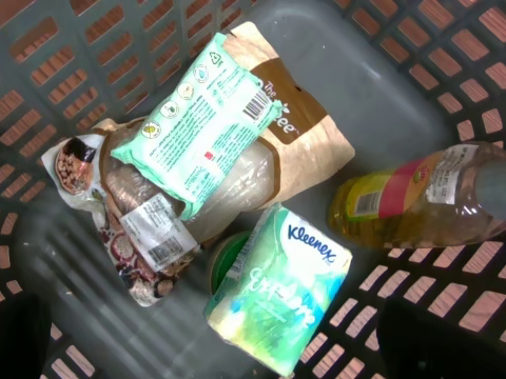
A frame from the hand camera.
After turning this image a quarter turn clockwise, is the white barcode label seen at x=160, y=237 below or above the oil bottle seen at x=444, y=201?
Above

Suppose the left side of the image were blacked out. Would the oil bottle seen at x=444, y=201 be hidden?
No

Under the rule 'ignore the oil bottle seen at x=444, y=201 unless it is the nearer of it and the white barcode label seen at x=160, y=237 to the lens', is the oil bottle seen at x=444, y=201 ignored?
No

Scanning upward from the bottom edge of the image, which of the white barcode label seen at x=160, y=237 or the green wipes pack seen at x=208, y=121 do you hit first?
The white barcode label

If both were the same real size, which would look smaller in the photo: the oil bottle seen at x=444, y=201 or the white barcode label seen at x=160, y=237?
The white barcode label

